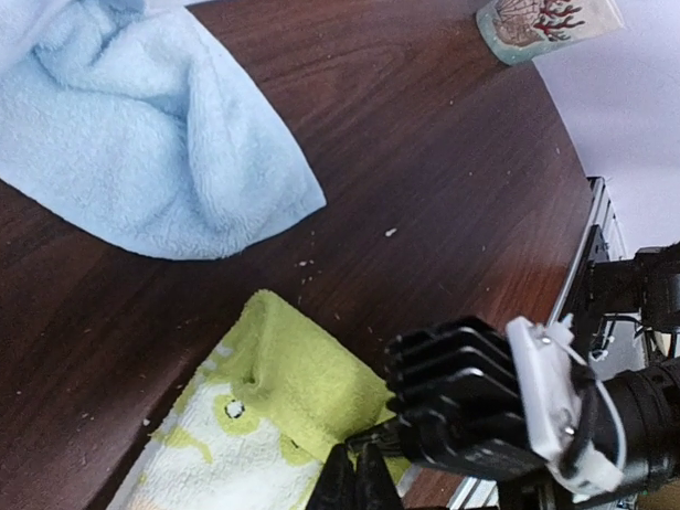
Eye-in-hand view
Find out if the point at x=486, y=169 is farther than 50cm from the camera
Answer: nope
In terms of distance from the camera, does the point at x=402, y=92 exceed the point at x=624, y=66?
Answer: nope
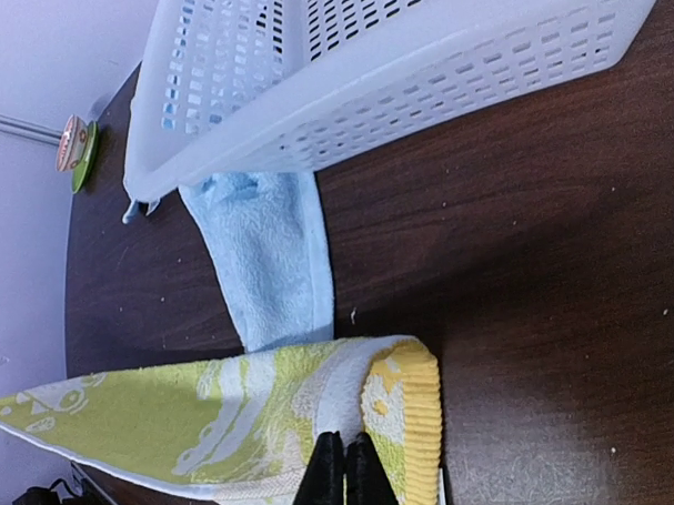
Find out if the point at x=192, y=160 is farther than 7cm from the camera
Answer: yep
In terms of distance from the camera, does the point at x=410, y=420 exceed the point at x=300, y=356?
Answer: nope
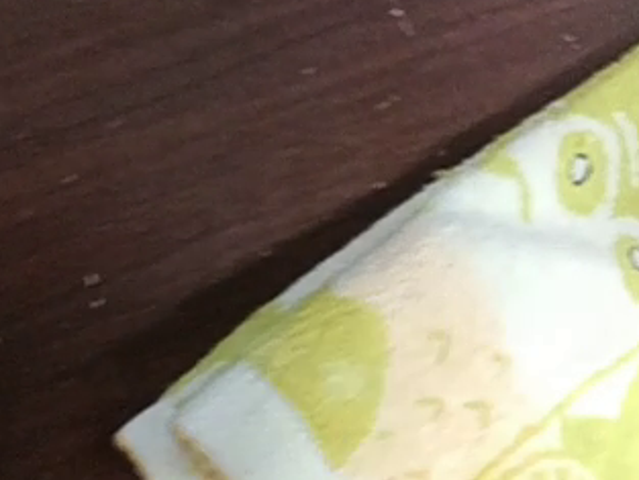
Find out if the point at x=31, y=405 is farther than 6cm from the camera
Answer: yep
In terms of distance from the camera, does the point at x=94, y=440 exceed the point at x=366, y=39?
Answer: nope
